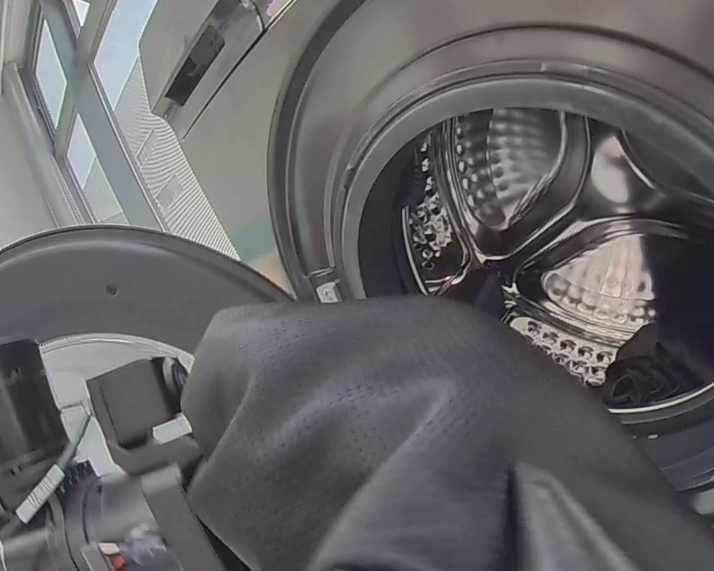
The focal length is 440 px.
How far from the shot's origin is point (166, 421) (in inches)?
6.84

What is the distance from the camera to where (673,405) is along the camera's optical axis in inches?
11.48

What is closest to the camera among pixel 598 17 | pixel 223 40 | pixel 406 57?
pixel 598 17

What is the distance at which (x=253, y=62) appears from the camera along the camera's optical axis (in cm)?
29.2

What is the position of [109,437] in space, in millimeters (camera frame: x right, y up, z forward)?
(-102, -62, 172)

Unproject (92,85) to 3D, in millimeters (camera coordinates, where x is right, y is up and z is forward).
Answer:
(-1655, 1128, 2391)

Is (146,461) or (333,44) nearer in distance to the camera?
(146,461)

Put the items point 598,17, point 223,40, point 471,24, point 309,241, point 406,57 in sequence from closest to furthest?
point 598,17 → point 471,24 → point 406,57 → point 223,40 → point 309,241

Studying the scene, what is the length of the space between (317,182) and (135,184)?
254.5 cm

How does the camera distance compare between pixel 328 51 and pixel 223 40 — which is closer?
pixel 328 51

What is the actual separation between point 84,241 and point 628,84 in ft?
1.265

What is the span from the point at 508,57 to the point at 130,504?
0.251m

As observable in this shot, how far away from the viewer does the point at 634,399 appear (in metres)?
0.333

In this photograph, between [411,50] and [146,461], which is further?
[411,50]

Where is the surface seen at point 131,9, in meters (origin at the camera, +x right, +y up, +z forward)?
(-1.134, 1.233, 1.793)

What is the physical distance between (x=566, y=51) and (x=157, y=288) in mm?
329

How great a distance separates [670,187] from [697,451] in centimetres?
29.9

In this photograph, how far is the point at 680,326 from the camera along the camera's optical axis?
1.077 ft

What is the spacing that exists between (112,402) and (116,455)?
2.1 centimetres

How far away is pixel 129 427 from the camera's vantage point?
6.78 inches

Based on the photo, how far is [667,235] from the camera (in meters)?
0.413

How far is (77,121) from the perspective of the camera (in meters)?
2.749

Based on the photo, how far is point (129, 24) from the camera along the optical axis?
73.27 inches
